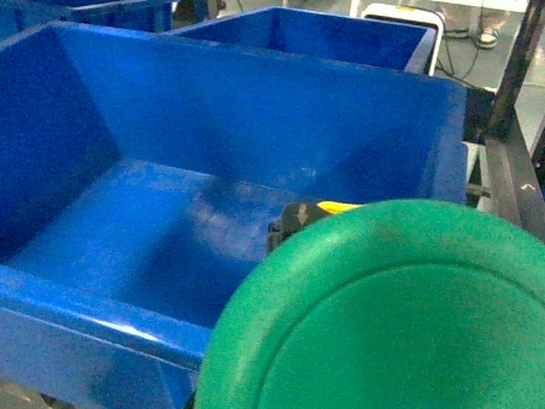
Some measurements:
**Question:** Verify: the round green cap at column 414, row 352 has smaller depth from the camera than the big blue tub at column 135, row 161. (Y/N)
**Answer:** Y

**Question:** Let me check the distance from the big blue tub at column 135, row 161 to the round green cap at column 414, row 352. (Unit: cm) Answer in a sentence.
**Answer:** In the real scene, the big blue tub at column 135, row 161 and the round green cap at column 414, row 352 are separated by 62cm, point to point.

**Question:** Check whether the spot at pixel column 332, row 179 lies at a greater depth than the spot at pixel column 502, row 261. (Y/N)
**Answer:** Y

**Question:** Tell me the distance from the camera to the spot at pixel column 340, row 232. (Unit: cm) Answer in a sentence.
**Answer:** From where the picture was taken, the spot at pixel column 340, row 232 is about 8cm away.

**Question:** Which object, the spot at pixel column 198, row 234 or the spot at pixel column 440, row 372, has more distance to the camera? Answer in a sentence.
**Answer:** In this photo, of the spot at pixel column 198, row 234 and the spot at pixel column 440, row 372, the more distant one is the spot at pixel column 198, row 234.

